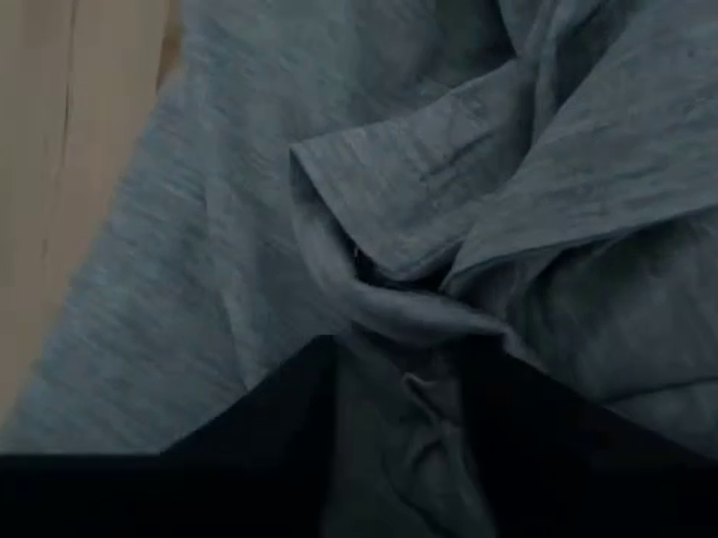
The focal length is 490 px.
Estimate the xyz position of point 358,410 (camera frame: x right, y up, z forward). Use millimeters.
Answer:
(0, -33, 113)

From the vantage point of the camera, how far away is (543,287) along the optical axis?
114 millimetres

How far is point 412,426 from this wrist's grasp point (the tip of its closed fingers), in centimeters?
1.8

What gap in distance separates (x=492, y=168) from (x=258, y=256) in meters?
0.06

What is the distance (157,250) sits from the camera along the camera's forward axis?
5.06 inches

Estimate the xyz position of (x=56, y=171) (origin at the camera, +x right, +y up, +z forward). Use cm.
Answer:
(-8.6, 2.8, 13.5)

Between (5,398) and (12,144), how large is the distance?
72mm

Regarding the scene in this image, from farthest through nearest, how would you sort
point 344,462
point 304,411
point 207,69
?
point 207,69 > point 344,462 > point 304,411

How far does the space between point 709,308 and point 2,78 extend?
0.646 feet

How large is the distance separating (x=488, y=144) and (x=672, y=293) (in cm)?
5.3

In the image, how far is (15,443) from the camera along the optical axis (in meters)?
0.12

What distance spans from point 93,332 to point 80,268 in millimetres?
18

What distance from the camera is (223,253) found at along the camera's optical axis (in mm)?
127

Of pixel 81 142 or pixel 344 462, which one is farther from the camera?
pixel 81 142

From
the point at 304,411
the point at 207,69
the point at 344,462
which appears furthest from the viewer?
the point at 207,69

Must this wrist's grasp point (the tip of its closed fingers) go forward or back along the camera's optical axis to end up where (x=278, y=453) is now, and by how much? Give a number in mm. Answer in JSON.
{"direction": "back", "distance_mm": 51}

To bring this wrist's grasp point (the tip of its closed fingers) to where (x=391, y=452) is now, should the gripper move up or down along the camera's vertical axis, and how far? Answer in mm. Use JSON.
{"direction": "down", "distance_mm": 23}

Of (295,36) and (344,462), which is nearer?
(344,462)

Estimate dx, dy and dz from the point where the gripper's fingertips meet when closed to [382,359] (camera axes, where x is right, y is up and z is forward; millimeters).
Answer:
(-4, -3, 8)

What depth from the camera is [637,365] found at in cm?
10.5

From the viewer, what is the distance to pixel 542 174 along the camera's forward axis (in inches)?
4.22

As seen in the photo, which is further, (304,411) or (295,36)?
(295,36)

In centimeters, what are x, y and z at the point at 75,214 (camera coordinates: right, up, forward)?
(-7.8, 1.5, 13.2)

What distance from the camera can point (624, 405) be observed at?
0.10m

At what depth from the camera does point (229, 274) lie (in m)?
0.13

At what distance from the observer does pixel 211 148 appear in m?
0.13

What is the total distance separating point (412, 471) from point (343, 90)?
3.93 inches
